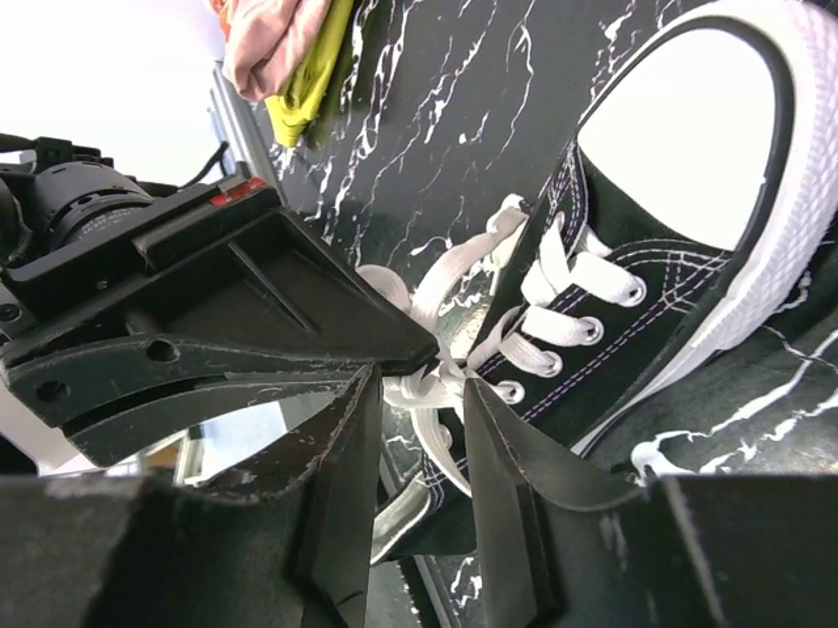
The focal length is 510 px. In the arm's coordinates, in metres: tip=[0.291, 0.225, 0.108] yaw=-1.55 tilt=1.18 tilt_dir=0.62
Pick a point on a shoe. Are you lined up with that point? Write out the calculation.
Shoe: pixel (685, 212)
Spot straight below the gripper: (505, 377)
Error right in the image ≈ 0.052 m
Error up in the image ≈ 0.048 m
Image right, in the arm's axes = (cos(yaw), sin(yaw)) = (cos(-1.55), sin(-1.55)) = (0.021, -1.000)
Image up, in the arm's axes = (-sin(yaw), cos(yaw)) = (1.000, 0.021)
Move = error right × image right + error up × image up = 0.052 × (0.021, -1.000) + 0.048 × (1.000, 0.021) = (0.049, -0.051) m
Goal = tip + move = (0.291, 0.225) + (0.049, -0.051) = (0.340, 0.174) m
Distance to move = √(0.049² + (-0.051)²) = 0.071 m
Lined up (within 0.02 m)? 0.071 ≥ 0.02, so no
